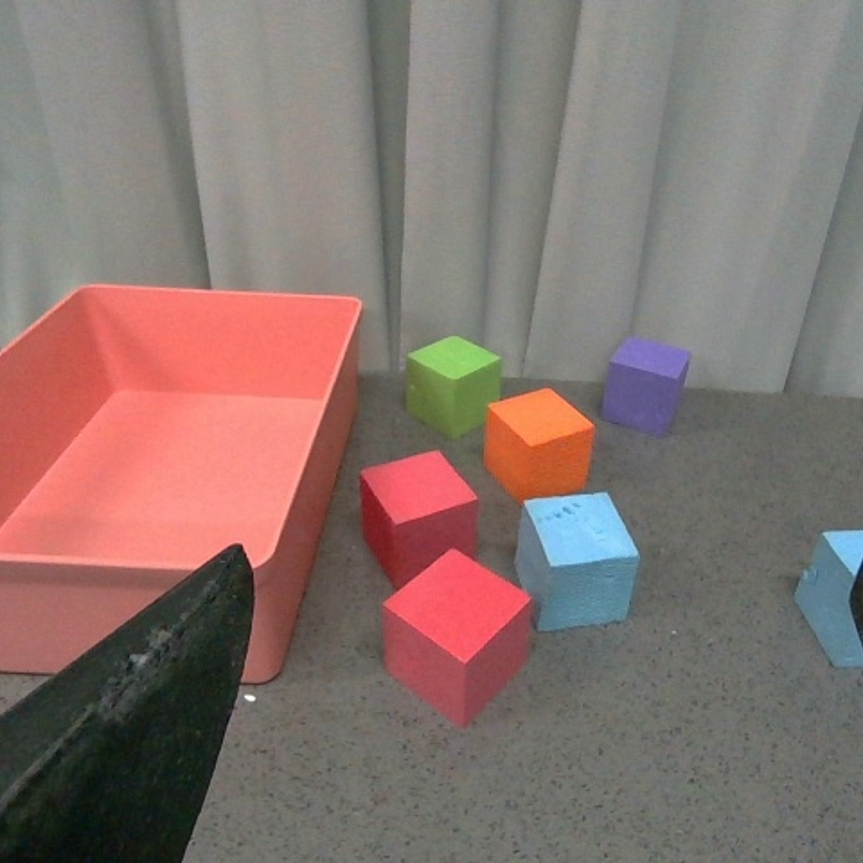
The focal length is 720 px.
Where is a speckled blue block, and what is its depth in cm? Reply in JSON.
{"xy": [576, 558], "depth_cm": 42.6}
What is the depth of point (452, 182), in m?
0.62
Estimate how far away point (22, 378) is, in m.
0.53
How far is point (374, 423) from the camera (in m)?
0.64
